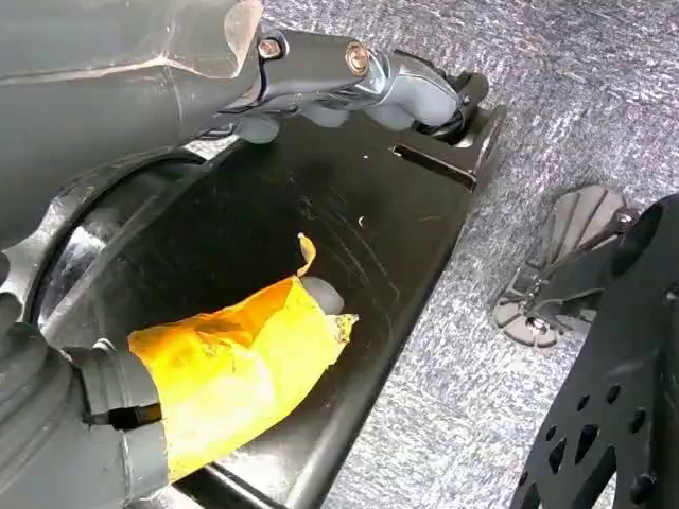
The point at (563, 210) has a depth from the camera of 582 mm.
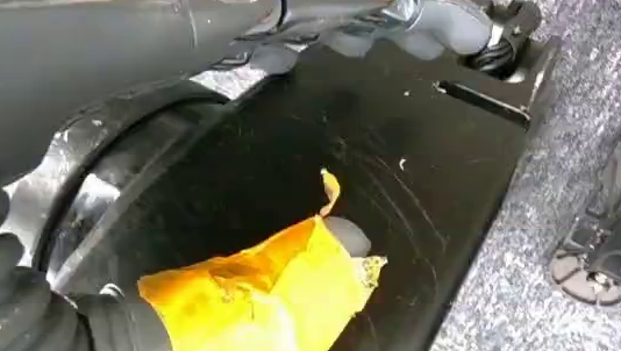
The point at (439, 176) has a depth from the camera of 157 mm.
